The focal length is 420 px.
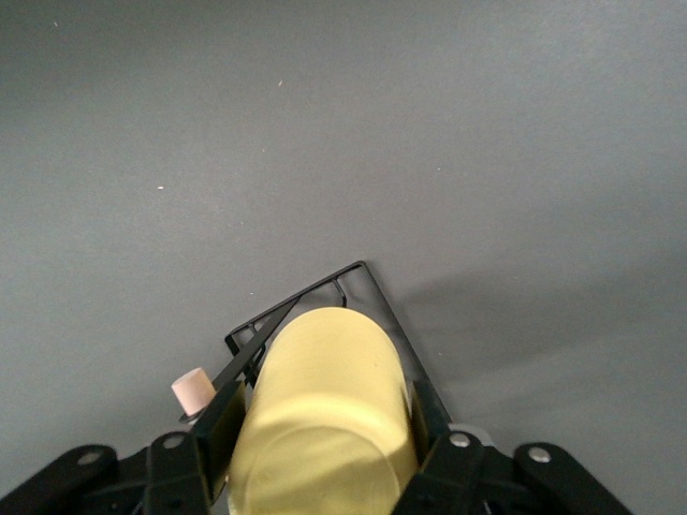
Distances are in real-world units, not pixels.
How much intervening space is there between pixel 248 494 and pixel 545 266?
277 millimetres

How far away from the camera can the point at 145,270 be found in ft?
1.144

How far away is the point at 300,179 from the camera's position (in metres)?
0.326

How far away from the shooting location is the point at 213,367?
356mm

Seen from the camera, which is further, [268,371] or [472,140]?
[472,140]

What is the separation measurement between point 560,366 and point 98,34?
0.451 m

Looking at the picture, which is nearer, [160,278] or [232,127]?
[232,127]

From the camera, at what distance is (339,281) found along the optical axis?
33.5 cm

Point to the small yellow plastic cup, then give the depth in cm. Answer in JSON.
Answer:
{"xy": [323, 412], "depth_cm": 12.0}

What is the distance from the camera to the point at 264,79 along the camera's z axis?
0.317 metres

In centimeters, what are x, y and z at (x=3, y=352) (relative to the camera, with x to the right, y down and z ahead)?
(-31.0, 8.4, 37.2)

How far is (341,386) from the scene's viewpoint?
0.423ft

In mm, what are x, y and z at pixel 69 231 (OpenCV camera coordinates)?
(-235, -24, 350)

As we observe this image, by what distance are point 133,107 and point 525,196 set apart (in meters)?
0.315

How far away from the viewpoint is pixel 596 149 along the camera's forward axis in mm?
303

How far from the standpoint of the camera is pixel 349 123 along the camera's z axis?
0.316m

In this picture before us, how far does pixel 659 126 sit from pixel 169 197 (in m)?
0.376

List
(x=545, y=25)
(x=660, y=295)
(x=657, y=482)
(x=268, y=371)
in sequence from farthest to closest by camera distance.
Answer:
1. (x=657, y=482)
2. (x=660, y=295)
3. (x=545, y=25)
4. (x=268, y=371)
